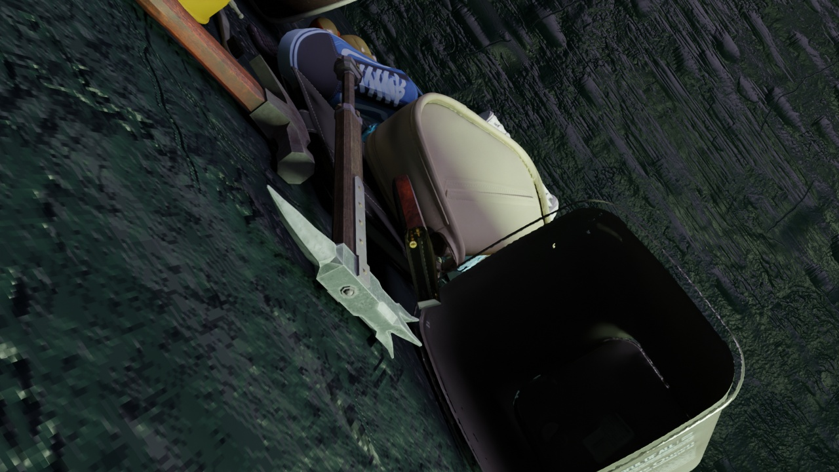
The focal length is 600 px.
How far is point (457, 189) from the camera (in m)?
0.604
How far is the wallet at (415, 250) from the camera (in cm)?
49.5
